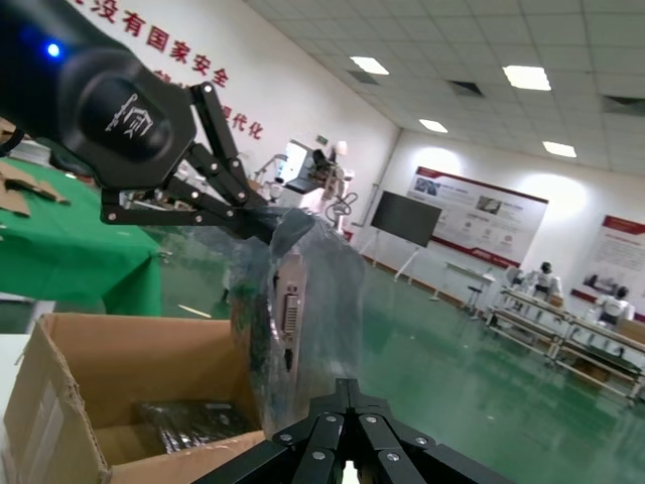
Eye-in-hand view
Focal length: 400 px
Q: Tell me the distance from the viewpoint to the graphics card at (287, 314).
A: ~0.19 m
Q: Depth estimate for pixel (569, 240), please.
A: ~6.19 m
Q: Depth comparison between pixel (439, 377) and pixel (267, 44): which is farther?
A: Pixel (267, 44)
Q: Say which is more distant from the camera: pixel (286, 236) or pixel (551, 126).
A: Pixel (551, 126)
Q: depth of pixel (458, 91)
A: ~5.65 m
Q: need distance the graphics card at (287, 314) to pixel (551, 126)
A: ~6.46 m
